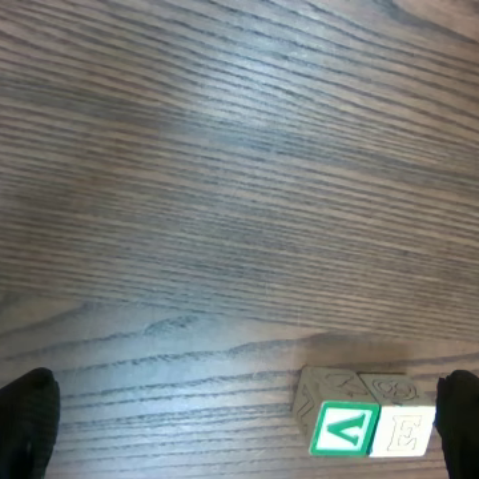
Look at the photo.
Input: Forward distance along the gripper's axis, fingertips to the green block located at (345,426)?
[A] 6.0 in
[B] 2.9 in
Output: [B]
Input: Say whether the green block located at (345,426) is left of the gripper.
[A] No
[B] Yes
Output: [A]
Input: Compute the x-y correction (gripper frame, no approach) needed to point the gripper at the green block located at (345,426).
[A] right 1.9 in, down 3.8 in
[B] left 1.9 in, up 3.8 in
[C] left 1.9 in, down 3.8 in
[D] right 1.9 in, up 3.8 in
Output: [A]
